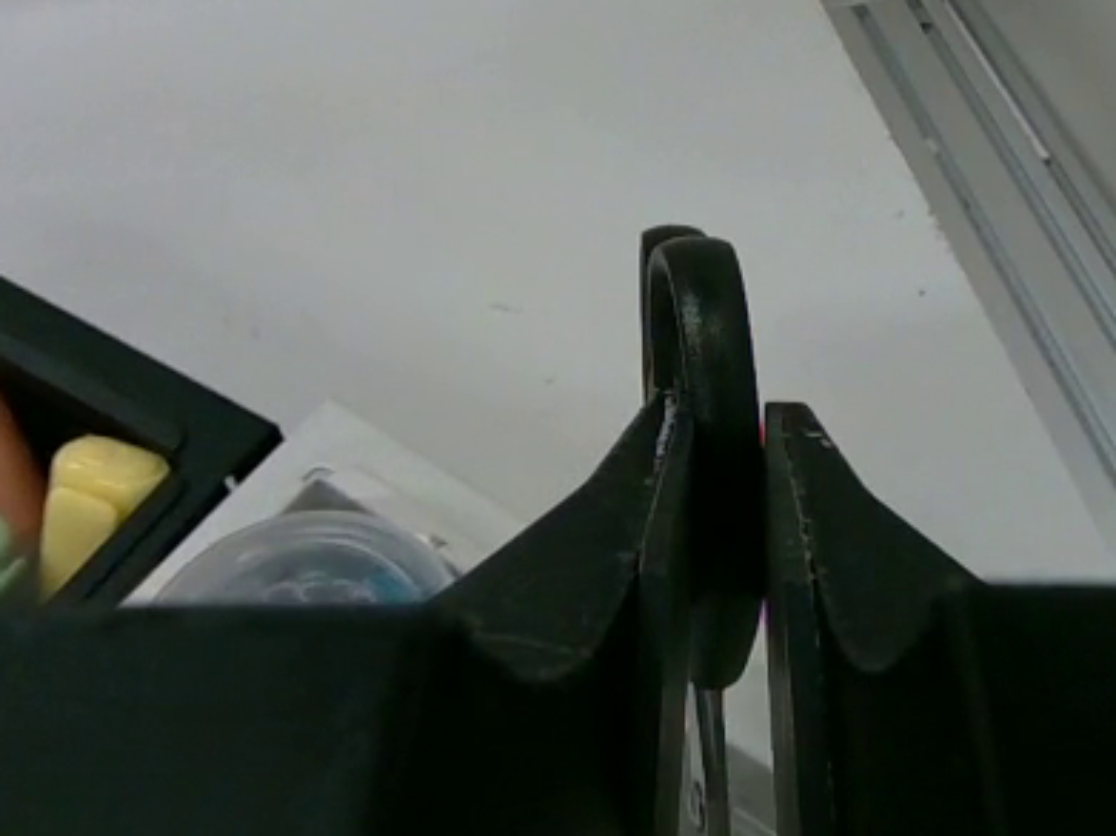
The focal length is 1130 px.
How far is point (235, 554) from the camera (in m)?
0.208
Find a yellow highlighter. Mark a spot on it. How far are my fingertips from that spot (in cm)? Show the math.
Where the fingertips would meet: at (727, 424), depth ≈ 14.9 cm
Yellow highlighter: at (104, 477), depth ≈ 22.4 cm
Ahead = object depth - fingertip depth = 22.4 - 14.9 = 7.5 cm
Right of the fingertips ≈ -12.5 cm
Down from the fingertips ≈ 2.2 cm
Total distance = √(ahead² + right² + down²) = √(7.5² + (-12.5)² + 2.2²) = 14.7 cm
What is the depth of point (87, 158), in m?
0.447
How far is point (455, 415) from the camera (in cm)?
38.8
